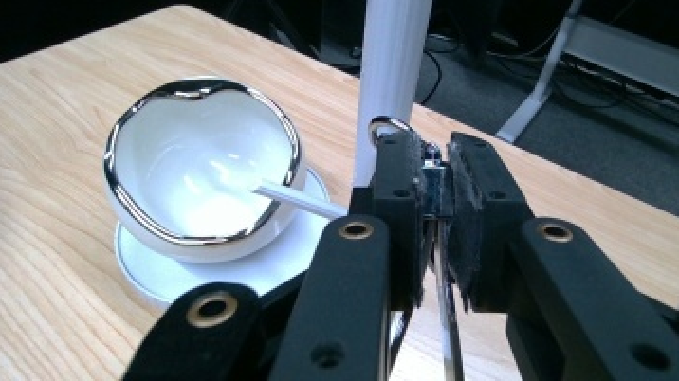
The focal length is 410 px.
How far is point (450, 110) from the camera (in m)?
1.58
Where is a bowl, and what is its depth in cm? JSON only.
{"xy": [203, 139], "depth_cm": 32.8}
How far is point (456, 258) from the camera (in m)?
0.09
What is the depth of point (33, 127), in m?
0.41
